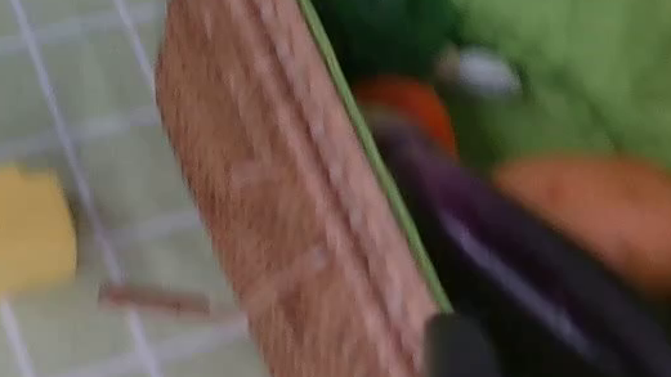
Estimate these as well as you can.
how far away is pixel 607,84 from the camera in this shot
41.4 centimetres
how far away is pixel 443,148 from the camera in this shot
38.9 centimetres
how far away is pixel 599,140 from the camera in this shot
42.5 centimetres
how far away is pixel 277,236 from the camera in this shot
33.9 centimetres
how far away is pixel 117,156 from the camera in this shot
43.6 centimetres
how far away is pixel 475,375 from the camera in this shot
10.1 centimetres
